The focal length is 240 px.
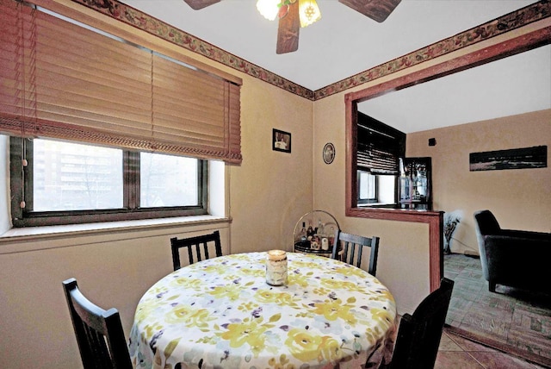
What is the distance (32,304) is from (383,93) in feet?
10.7

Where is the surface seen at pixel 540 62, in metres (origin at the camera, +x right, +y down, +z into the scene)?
(2.89, -1.33, 2.65)

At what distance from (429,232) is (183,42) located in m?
2.68

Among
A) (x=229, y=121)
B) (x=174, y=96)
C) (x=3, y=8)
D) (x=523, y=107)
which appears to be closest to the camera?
(x=3, y=8)

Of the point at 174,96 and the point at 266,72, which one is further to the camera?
the point at 266,72

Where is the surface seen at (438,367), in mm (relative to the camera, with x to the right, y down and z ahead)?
(1136, 1274, 1689)

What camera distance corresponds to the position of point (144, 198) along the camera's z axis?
202 centimetres

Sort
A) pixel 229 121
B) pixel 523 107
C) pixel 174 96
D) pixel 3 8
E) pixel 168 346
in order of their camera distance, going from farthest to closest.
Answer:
pixel 523 107 > pixel 229 121 > pixel 174 96 > pixel 3 8 > pixel 168 346

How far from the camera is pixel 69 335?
1.51 meters

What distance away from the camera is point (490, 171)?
4438mm

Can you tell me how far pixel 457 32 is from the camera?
6.57ft

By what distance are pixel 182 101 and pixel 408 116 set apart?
157 inches

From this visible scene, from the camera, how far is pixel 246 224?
245 cm

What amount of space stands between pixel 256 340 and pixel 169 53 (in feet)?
6.71

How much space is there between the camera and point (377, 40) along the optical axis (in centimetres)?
210

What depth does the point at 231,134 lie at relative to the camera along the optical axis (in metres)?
2.31

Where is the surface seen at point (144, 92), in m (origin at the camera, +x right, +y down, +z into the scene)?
(-0.97, -0.68, 1.79)

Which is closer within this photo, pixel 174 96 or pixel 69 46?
pixel 69 46

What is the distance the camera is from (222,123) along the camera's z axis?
2248mm

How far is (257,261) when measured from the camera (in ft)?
5.03

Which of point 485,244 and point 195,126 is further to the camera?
point 485,244

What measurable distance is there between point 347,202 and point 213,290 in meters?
2.08

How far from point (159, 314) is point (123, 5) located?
6.62 feet
